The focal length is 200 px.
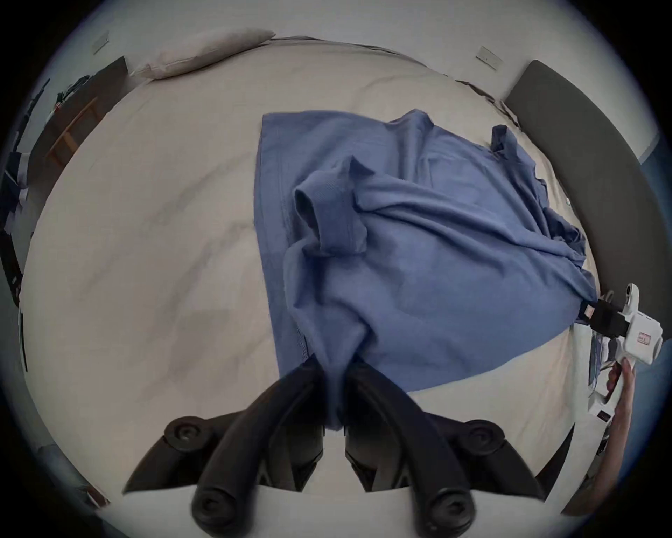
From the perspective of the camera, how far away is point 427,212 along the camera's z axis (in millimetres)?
188

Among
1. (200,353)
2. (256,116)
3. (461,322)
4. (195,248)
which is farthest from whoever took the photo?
(256,116)

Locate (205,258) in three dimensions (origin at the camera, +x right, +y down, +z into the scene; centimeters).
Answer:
(-10.5, -0.9, 13.8)

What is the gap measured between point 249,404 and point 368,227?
17.5cm

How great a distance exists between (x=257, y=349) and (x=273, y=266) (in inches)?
2.47

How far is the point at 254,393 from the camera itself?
0.373ft

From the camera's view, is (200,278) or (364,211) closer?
(200,278)

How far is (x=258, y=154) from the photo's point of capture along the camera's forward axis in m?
0.179

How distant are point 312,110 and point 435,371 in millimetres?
348

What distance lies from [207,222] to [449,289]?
239 millimetres

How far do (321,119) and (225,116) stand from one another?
0.143 metres

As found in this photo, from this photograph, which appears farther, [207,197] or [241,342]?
[207,197]

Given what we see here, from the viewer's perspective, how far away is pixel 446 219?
19.1cm

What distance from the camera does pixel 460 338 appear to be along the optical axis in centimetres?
17.3

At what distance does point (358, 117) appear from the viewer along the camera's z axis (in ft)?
0.720

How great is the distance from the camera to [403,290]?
0.551 ft

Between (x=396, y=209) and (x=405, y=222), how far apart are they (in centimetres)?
1.6

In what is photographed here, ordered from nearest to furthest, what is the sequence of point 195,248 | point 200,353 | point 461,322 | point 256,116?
point 200,353
point 195,248
point 461,322
point 256,116

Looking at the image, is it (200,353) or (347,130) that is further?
(347,130)

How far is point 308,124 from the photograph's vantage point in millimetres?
202

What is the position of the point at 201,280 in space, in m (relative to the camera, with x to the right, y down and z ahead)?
(-0.105, 0.008, 0.132)

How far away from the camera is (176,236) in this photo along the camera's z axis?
0.139 meters

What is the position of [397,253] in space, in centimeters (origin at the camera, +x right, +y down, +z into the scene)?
(5.4, -1.5, 17.3)
